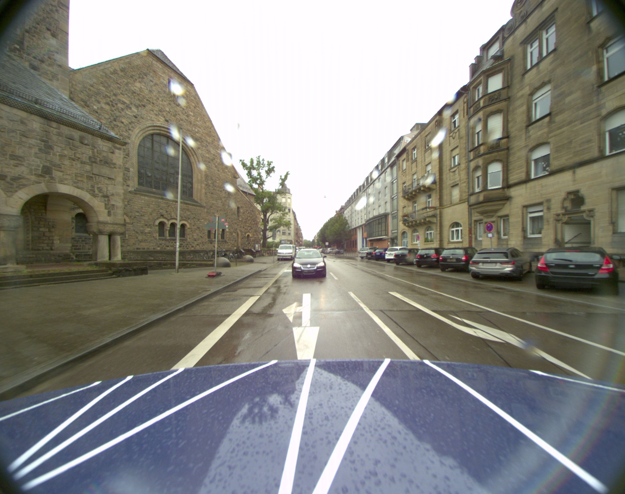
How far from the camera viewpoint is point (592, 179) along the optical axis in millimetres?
11051

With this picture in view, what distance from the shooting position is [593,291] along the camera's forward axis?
21.7 feet

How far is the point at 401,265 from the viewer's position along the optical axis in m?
19.1

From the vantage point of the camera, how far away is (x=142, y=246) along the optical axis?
1831 cm

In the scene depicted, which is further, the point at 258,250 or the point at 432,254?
the point at 258,250

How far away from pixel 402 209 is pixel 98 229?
109 feet

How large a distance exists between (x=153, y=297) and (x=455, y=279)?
13.4 meters

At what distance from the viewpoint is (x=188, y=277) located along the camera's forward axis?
36.9 feet

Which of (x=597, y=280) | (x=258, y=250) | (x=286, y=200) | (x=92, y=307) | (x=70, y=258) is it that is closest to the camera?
(x=92, y=307)

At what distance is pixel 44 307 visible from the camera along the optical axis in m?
5.63

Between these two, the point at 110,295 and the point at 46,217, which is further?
the point at 46,217

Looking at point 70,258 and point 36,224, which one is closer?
point 36,224

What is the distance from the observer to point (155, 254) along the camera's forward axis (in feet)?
62.9

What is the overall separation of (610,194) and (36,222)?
1156 inches

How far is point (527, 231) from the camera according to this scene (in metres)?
14.6

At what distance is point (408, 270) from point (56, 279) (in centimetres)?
1814

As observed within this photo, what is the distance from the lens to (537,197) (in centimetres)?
1366

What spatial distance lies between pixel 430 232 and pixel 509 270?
61.6 feet

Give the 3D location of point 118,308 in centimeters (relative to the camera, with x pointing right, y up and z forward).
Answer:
(-502, -153, 566)

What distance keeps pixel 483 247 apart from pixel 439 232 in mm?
5669

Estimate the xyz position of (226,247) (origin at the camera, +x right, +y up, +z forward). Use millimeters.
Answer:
(-10702, 224, 26760)

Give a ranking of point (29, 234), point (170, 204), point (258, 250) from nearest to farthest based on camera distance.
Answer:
point (29, 234), point (170, 204), point (258, 250)

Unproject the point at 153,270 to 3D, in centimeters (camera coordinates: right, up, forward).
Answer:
(-906, -120, 1246)
